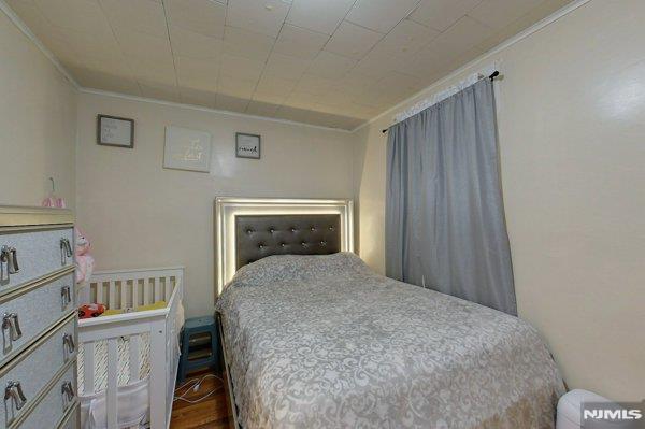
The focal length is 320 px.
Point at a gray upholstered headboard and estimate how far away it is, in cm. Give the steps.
Location: (277, 230)
Endpoints: (215, 240), (353, 218)
Apparent size = sqrt((353 - 215)**2 + (240 - 218)**2) = 140 px
True size ~ 147.6 cm
Depth = focal length * true size / apparent size = 320 * 147.6 / 140 = 337.4 cm
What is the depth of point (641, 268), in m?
1.810
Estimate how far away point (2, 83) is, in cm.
193.3
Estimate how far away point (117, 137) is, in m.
2.939
